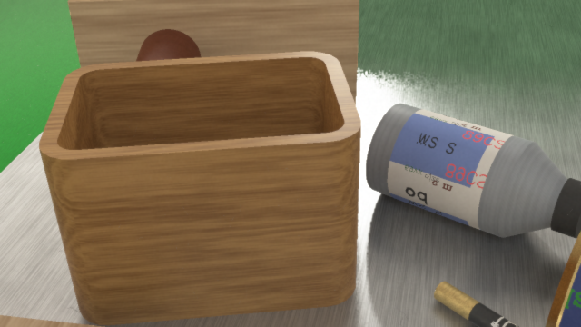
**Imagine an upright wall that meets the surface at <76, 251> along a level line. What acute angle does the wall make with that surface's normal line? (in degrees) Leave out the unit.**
89

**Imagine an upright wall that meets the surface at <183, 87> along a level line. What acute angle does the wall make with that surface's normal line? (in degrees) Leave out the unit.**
90

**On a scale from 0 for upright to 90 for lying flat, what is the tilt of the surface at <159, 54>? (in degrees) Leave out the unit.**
90

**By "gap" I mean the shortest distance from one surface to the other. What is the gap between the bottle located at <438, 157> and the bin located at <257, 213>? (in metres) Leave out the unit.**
0.017

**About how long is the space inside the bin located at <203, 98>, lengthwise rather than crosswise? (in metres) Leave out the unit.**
0.129

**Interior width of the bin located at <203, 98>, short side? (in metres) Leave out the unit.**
0.083

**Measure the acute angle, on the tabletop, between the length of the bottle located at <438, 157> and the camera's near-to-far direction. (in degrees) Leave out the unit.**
53

